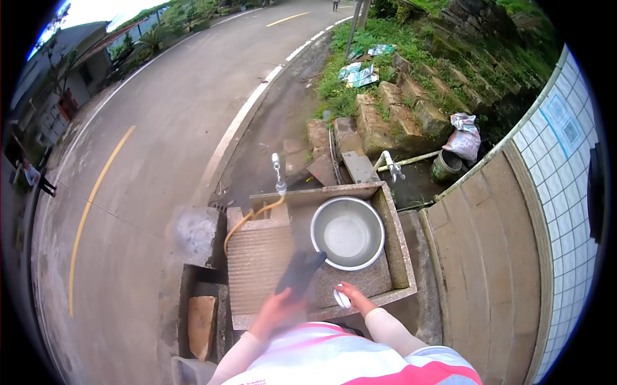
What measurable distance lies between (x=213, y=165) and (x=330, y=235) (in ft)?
6.202

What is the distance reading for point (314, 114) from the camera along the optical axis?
2.618 m

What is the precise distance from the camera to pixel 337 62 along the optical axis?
3010 millimetres

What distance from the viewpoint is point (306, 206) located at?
3.281ft

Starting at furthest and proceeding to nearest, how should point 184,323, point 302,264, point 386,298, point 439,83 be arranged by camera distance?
1. point 439,83
2. point 302,264
3. point 386,298
4. point 184,323

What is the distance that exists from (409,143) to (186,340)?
2416mm

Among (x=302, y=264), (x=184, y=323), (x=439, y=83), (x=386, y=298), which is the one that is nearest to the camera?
(x=184, y=323)

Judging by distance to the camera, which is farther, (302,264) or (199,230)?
(302,264)

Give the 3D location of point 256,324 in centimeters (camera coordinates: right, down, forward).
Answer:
(-11.3, 33.9, 41.4)

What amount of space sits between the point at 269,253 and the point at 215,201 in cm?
163.1

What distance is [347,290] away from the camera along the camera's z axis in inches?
23.32

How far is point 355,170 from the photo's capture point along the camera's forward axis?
1948 millimetres

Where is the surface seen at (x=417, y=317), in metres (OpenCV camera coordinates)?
(0.933, 1.005, 1.147)

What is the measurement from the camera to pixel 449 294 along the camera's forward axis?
107.3cm

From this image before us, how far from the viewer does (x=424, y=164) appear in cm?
204.4

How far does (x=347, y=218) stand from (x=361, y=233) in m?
0.111

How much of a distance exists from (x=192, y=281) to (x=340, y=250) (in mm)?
717

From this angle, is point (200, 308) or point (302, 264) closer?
point (200, 308)

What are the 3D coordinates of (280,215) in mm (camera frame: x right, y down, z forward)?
(-94, 111, 922)

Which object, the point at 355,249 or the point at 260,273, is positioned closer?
the point at 260,273

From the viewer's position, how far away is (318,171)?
2.203 meters

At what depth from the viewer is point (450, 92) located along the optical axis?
1.649m

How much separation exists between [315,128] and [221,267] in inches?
81.17
